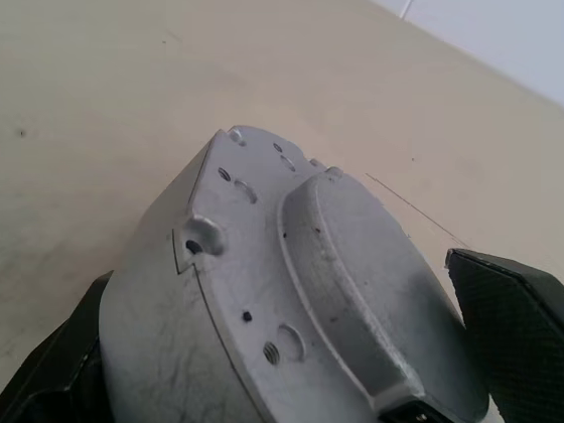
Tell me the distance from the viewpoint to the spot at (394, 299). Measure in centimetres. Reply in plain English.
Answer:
That's 7.0 centimeters.
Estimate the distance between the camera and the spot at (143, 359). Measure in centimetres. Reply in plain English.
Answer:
The spot at (143, 359) sits about 5.7 centimeters away.
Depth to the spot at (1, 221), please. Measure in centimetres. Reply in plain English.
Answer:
11.2 centimeters or so.
